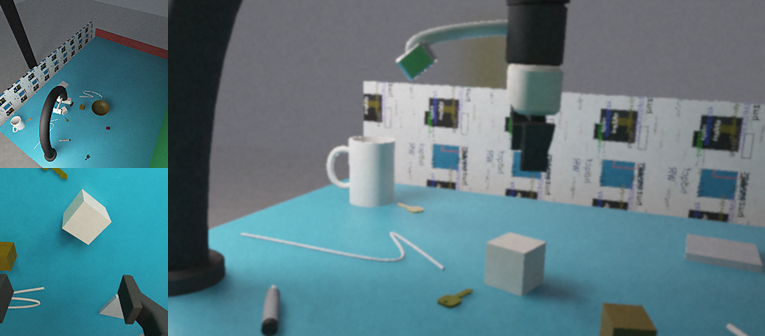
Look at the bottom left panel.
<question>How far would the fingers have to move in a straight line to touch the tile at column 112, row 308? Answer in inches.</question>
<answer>approximately 13.0 in</answer>
